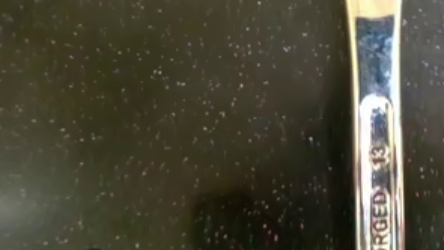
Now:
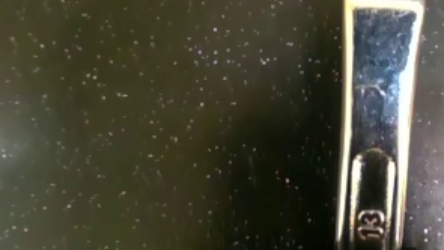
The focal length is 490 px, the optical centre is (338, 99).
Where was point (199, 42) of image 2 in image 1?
[236, 39]
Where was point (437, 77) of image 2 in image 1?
[418, 50]
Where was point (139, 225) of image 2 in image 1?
[198, 182]
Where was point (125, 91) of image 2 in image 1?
[183, 80]
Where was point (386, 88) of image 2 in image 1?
[380, 51]
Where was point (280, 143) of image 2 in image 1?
[303, 110]
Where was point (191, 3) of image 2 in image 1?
[229, 11]
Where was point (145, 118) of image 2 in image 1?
[199, 99]
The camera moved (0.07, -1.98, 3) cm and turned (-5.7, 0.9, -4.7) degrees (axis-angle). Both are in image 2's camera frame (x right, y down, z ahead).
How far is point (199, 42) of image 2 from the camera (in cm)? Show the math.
In image 1: (236, 39)
Lens distortion: small
With the camera's turn undone = (236, 39) rotated by (5.7, -0.9, 4.7) degrees = (233, -20)
Parallax in y = -20 - 42 = -62 px
Pixels from centre = -20 - 99 = -119 px
Depth = (focal length * move down - pixels from centre * move ahead) / parallax = (490 * (-1.98) - (-119) * 3) / (-62) = (-970.2 - (-357)) / (-62) = -613.2 / (-62) = 9.9 cm
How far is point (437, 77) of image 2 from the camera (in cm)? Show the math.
In image 1: (418, 50)
Lens distortion: small
With the camera's turn undone = (418, 50) rotated by (5.7, -0.9, 4.7) degrees = (417, 7)
Parallax in y = 7 - 77 = -70 px
Pixels from centre = 7 - 99 = -92 px
Depth = (focal length * move down - pixels from centre * move ahead) / parallax = (490 * (-1.98) - (-92) * 3) / (-70) = (-970.2 - (-276)) / (-70) = -694.2 / (-70) = 9.9 cm
